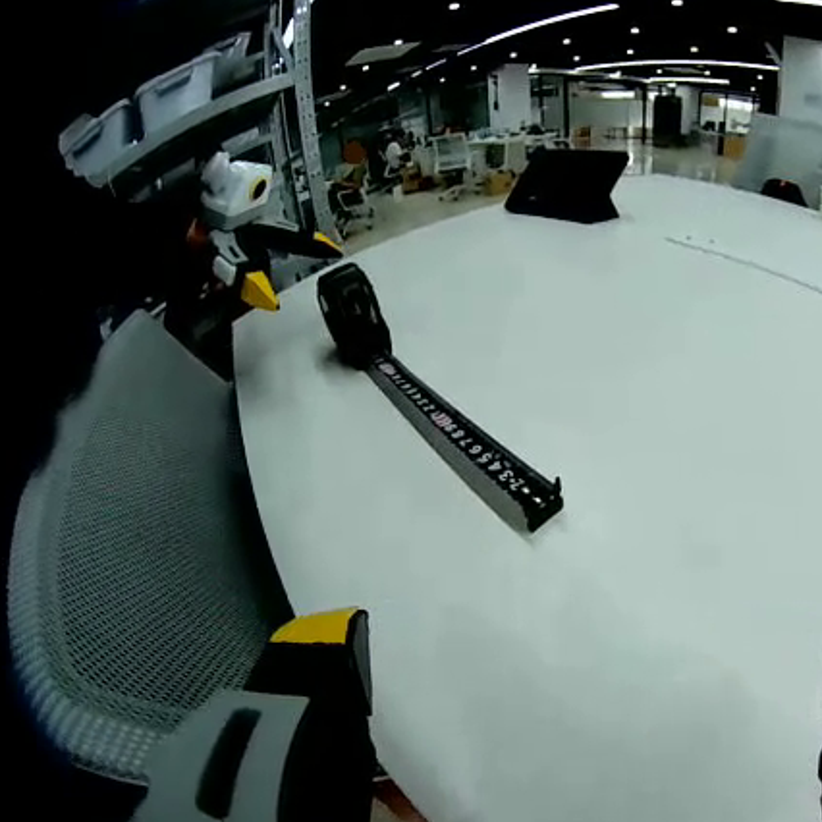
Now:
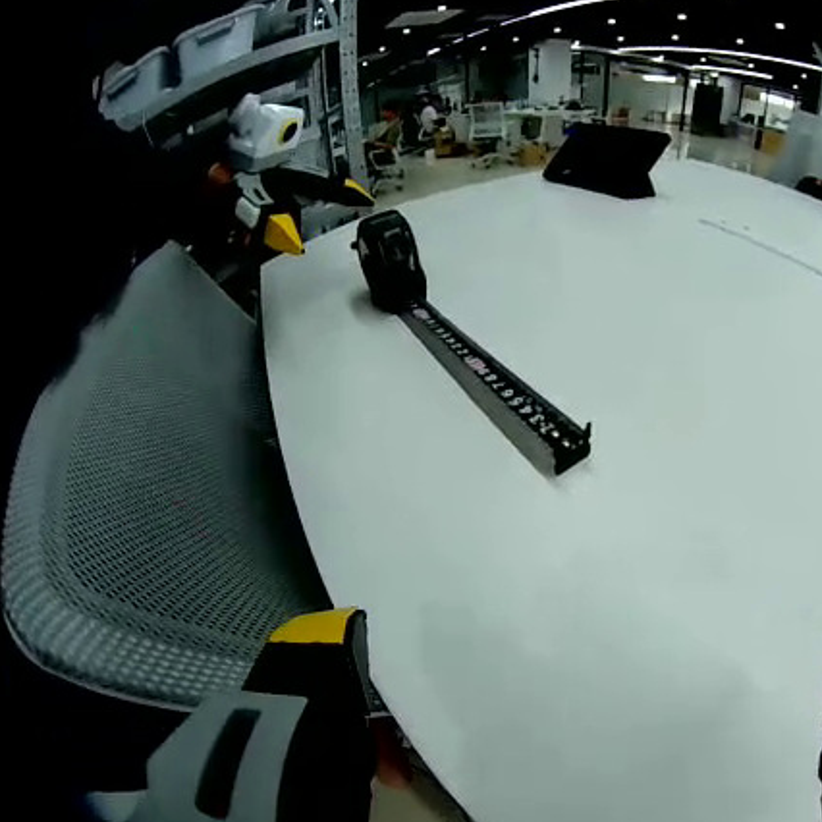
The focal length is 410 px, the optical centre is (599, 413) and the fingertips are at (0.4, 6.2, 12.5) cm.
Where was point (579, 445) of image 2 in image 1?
[551, 501]
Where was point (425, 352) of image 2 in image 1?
[392, 408]
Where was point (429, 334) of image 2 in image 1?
[395, 390]
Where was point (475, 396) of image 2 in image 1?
[444, 454]
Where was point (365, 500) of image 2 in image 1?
[343, 565]
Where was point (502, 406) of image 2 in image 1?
[470, 464]
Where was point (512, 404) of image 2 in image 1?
[480, 461]
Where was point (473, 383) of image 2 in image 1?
[441, 440]
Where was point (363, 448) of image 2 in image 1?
[338, 512]
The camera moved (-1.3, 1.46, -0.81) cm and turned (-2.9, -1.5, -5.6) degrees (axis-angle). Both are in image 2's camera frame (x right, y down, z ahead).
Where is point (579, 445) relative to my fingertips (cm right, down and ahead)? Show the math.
Same point in image 1: (551, 501)
Lens distortion: small
Corrected for the turn = (551, 501) rotated by (2.9, 1.5, 5.6) degrees = (555, 475)
Shift in y = 475 - 445 = 30 px
Pixels from centre = 475 - 413 = 62 px
Depth = (focal length · move down - pixels from centre · move ahead) / shift = (410 · 1.46 - 62 · (-0.81)) / 30 = (598.6 - (-50.22)) / 30 = 648.82 / 30 = 21.6 cm
Right of the camera = (x - centre x) · depth / focal length = (579 - 599) · 21.6 / 410 = -1.1 cm
Down from the camera = (y - centre y) · depth / focal length = (445 - 413) · 21.6 / 410 = 1.7 cm
From the fingertips = (right, down, depth) - fingertips = (-1.1, 1.7, 21.6) - (0.4, 6.2, 12.5) = (-1.5, -4.5, 9.1) cm
If I closed now, would that point be between the fingertips? no
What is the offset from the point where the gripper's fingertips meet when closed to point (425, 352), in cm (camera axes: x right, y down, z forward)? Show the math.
Same point in image 1: (392, 408)
Lens distortion: too large to triangulate
Depth ≈ 29.5 cm
Right of the camera ≈ -13.5 cm
Down from the camera ≈ -4.8 cm
From the fingertips = (right, down, depth) - fingertips = (-13.5, -4.8, 29.5) - (0.4, 6.2, 12.5) = (-13.9, -11.0, 17.0) cm
If I closed now, would that point be between the fingertips? no
